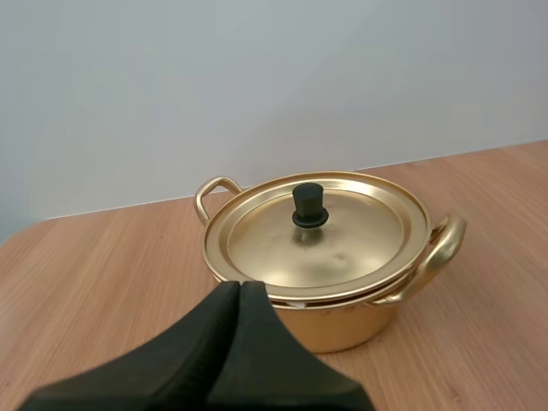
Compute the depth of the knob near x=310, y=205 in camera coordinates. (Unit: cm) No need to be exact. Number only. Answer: 25
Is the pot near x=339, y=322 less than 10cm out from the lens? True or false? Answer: false
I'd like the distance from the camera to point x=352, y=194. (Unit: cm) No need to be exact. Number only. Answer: 30
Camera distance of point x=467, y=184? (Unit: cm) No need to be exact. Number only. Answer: 43
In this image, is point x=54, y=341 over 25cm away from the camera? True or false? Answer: true
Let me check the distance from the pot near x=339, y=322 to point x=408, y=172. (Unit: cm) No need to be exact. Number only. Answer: 31
